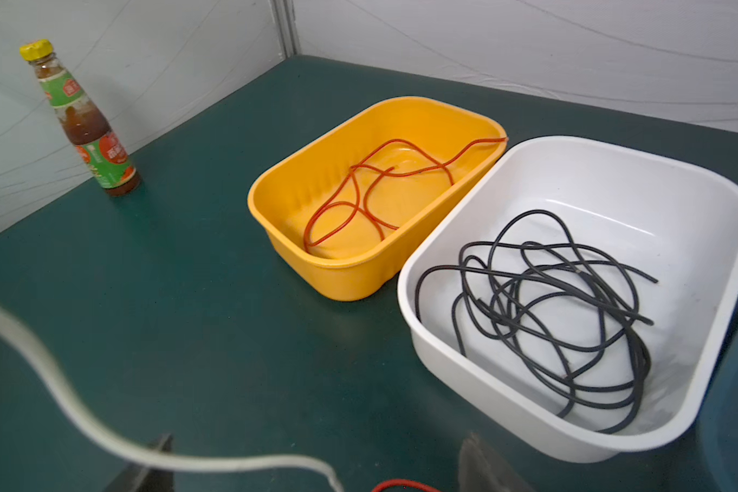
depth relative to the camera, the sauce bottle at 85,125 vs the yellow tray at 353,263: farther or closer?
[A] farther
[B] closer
[A]

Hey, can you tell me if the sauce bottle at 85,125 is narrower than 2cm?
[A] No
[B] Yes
[A]

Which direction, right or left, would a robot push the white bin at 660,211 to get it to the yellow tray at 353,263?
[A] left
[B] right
[A]

